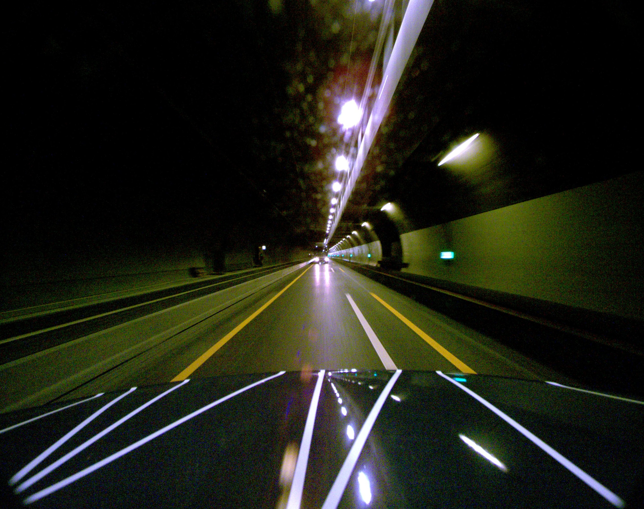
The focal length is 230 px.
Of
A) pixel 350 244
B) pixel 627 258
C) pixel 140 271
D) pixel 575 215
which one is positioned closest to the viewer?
pixel 627 258

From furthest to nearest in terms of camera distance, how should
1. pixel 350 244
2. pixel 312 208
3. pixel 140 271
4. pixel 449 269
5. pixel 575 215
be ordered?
pixel 350 244 → pixel 312 208 → pixel 140 271 → pixel 449 269 → pixel 575 215

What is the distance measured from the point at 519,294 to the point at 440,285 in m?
3.69

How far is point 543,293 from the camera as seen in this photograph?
6513 mm

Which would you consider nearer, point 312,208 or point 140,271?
point 140,271

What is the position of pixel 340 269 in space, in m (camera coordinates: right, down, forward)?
(1.91, 1.36, 24.65)

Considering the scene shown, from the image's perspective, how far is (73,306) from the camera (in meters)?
8.16

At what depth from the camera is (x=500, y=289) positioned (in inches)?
321

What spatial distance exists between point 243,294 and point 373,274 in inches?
471

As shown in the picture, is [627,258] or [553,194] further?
[553,194]

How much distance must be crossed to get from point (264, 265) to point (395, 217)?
26484 millimetres

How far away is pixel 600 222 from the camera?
5.20 meters

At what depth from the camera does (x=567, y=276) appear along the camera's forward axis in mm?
5970

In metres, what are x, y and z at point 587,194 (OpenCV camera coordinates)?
(6.19, -1.46, 5.30)

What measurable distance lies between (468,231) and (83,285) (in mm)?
16746

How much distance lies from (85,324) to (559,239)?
12978 millimetres

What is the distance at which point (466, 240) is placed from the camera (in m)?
10.2

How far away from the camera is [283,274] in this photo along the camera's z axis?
647 inches

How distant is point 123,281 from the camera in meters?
11.5

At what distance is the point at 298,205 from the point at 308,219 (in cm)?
1242

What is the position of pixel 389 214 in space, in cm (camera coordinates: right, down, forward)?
(517, -329, 1758)

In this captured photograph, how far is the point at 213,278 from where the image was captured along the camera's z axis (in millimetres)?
17847

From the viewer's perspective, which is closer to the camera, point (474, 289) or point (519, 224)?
point (519, 224)
